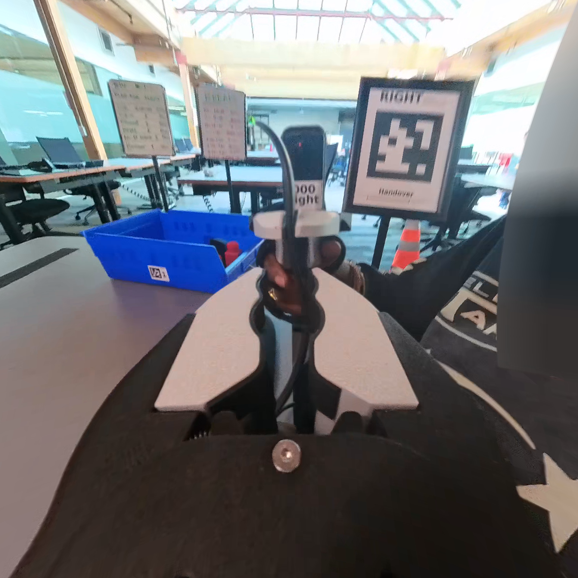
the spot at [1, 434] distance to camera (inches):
9.3
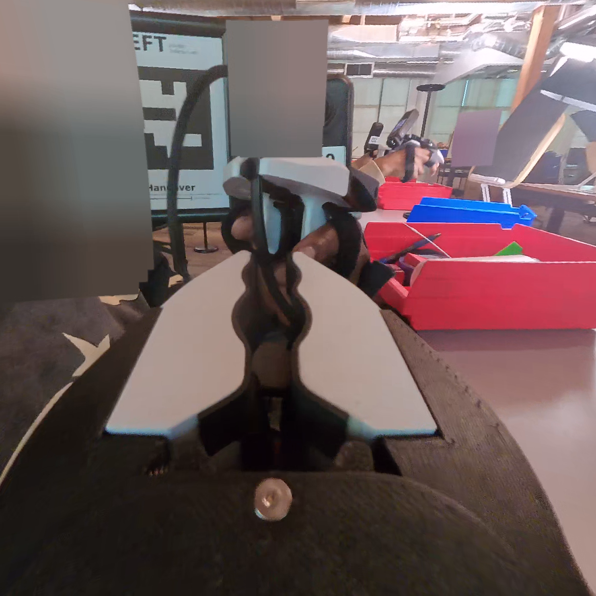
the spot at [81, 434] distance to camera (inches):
2.4
